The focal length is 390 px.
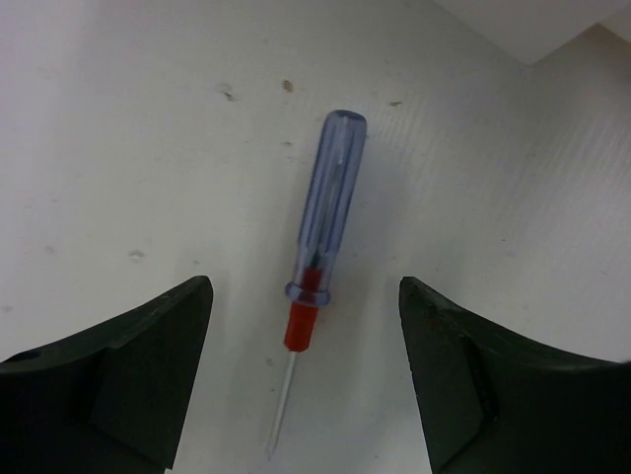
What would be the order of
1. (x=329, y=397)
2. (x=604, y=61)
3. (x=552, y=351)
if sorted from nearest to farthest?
(x=552, y=351) → (x=604, y=61) → (x=329, y=397)

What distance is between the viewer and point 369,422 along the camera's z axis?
187 mm

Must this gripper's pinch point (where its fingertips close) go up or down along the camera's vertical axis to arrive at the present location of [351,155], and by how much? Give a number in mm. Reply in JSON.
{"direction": "up", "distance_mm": 51}

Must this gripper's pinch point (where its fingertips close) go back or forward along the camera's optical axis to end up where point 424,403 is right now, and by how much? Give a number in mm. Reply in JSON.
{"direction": "back", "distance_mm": 35}

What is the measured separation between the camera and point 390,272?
0.563ft

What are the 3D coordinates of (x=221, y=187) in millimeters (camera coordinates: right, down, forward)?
(-43, -25, 173)

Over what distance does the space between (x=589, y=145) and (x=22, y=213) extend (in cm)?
25.7

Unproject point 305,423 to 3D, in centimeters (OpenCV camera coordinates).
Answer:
(-0.7, 9.0, 19.1)

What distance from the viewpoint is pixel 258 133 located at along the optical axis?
0.546 ft

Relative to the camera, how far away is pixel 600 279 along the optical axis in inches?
6.39

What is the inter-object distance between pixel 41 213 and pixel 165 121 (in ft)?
0.258

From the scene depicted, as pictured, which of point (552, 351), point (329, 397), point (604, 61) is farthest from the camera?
point (329, 397)

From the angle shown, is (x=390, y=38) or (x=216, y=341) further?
(x=216, y=341)

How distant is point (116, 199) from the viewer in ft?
0.589

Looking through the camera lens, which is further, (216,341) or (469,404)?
(216,341)

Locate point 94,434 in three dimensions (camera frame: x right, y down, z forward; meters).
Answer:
(-0.043, 0.037, 0.074)

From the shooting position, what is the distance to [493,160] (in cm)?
15.8

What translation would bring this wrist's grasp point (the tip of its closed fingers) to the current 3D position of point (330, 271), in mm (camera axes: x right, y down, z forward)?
(11, -4, 17)

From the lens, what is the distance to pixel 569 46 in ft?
0.483

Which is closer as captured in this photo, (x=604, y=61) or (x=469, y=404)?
(x=469, y=404)

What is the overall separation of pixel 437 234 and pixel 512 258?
34 millimetres

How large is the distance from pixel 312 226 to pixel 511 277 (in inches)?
3.52

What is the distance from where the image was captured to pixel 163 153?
0.173 m

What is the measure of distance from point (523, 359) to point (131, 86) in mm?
180

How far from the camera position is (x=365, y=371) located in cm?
18.2

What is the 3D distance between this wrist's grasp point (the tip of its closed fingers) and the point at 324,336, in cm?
4.3

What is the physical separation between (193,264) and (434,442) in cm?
12.6
